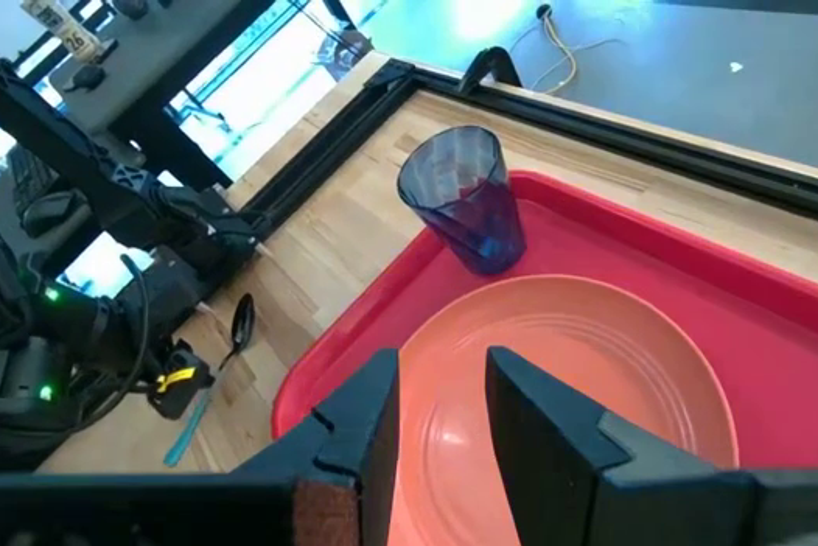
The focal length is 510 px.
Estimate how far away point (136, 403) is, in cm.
62.0
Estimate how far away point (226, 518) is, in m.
0.035
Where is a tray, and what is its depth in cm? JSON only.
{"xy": [789, 336], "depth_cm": 33.0}
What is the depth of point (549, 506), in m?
0.073
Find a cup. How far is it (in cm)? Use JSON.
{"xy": [468, 207], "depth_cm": 38.7}
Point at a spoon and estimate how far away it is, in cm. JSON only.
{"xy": [243, 321], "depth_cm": 59.7}
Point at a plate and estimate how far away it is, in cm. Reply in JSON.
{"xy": [574, 324], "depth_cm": 39.9}
